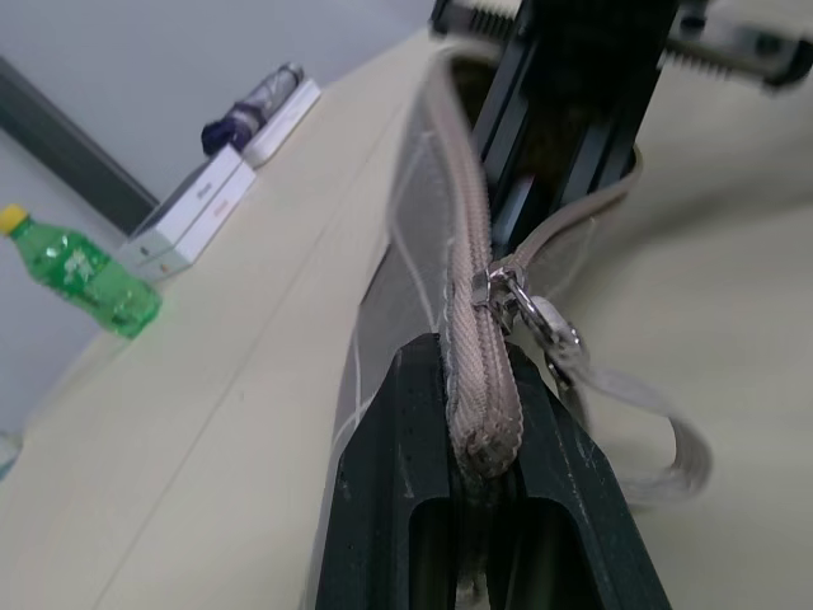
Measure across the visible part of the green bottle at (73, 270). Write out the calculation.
Physical size ~ 5.4 cm
Opposite edges: (57, 294), (92, 244)
Size in the image = sqrt((92 - 57)**2 + (294 - 244)**2) = 61 px
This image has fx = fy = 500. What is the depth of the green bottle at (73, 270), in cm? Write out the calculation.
Depth = focal length * physical size / size in the image = 500 * 5.4 / 61 = 44.3 cm
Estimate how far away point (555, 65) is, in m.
0.14
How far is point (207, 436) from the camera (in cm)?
28.8
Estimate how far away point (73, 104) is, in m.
0.83
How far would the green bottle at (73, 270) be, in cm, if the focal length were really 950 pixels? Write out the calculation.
Depth = focal length * physical size / size in the image = 950 * 5.4 / 61 = 84.1 cm
